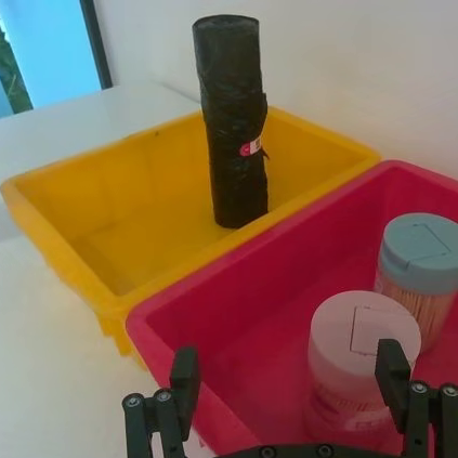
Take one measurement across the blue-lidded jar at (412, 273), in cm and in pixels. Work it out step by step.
True size ≈ 4.4 cm
Edge pixels: (379, 258), (455, 294)
Size in pixels = √((455 − 379)² + (294 − 258)²) = 84 px
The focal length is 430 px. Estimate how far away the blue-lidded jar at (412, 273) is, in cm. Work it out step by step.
Distance from the camera = focal length × true size / size in pixels = 430 × 4.4 / 84 = 22.5 cm
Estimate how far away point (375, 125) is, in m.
0.379
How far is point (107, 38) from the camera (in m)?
0.697
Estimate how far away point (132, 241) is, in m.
0.362
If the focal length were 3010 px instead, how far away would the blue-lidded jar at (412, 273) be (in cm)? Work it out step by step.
Distance from the camera = focal length × true size / size in pixels = 3010 × 4.4 / 84 = 157.7 cm
